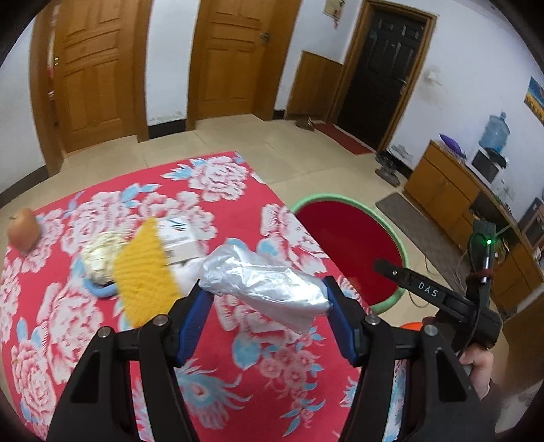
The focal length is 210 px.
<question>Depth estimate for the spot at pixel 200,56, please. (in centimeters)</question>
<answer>119.4 centimeters</answer>
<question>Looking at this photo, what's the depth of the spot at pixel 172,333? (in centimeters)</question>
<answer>6.8 centimeters</answer>
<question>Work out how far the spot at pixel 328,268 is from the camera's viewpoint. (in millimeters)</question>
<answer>271 millimeters</answer>
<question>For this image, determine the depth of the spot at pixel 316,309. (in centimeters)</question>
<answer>9.9 centimeters</answer>
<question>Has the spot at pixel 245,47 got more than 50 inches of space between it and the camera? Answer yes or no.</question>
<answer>yes</answer>
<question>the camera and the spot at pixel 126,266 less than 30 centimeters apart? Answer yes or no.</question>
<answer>yes</answer>
